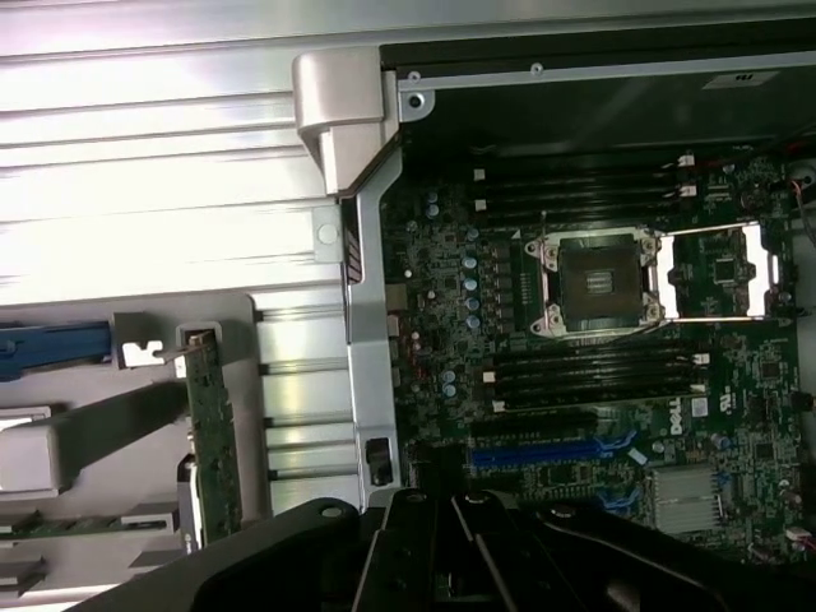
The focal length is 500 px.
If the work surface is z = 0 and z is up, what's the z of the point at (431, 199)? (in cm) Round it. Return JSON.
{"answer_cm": 2}
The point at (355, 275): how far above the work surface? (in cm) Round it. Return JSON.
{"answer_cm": 15}
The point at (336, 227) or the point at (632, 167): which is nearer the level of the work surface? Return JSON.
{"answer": "point at (632, 167)"}
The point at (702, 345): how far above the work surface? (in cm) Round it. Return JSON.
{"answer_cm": 3}
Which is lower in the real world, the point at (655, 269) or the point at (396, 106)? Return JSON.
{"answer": "point at (655, 269)"}
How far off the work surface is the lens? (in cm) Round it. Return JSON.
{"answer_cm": 37}
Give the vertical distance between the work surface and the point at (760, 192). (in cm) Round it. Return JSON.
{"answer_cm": 2}
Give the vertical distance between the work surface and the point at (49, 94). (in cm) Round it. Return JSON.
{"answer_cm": 0}
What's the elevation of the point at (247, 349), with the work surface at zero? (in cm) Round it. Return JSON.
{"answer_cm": 0}
